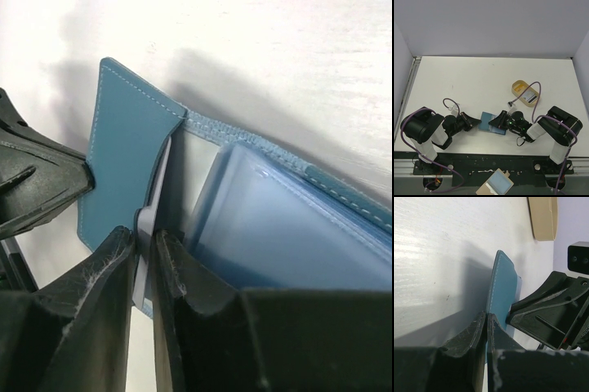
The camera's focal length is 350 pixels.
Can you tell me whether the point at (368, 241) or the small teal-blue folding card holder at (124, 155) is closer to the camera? the point at (368, 241)
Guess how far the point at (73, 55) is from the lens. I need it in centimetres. 27.0 cm
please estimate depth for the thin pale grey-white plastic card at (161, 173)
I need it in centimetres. 13.5 cm
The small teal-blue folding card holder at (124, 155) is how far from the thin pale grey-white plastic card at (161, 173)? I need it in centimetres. 2.6 cm
